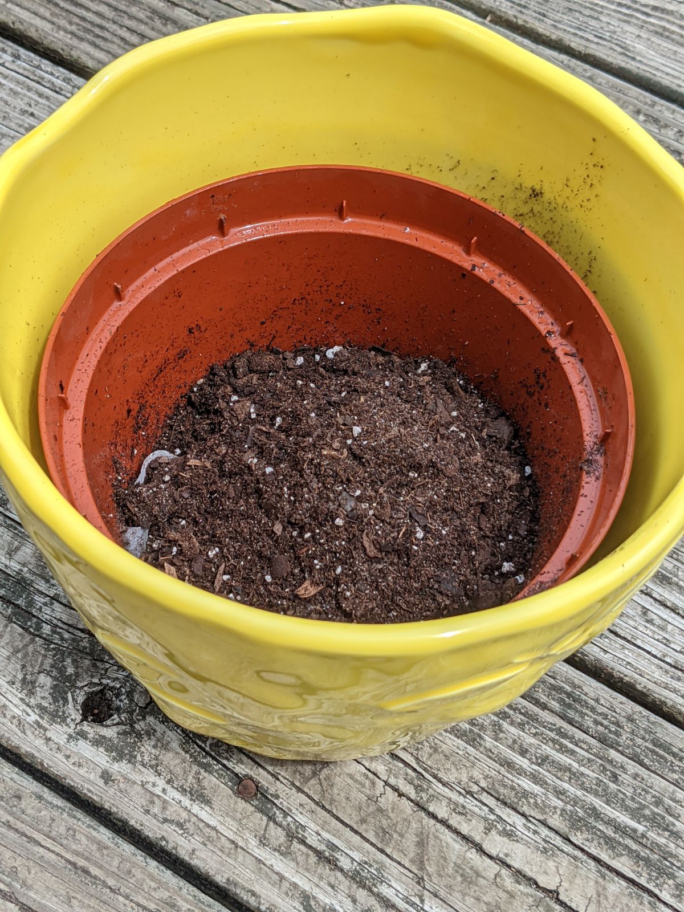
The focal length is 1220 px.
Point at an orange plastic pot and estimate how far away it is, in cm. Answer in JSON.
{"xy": [340, 298], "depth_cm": 32.5}
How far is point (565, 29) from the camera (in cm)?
38.8
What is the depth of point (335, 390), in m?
0.320
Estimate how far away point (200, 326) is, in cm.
31.7
